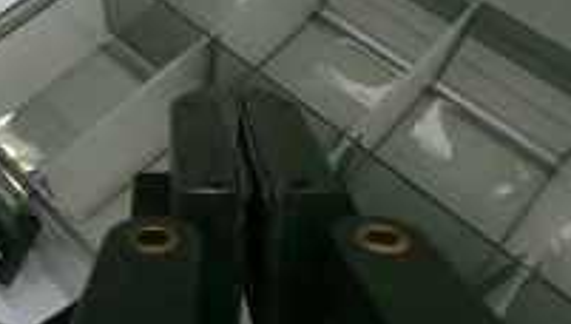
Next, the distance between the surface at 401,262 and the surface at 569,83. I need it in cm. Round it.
Approximately 14 cm.
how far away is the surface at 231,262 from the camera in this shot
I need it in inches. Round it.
Roughly 3 in from the viewpoint.
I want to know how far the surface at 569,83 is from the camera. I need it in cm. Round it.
19 cm.
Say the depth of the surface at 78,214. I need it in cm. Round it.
Depth: 17 cm.
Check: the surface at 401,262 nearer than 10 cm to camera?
yes
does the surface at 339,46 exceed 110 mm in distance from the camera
yes
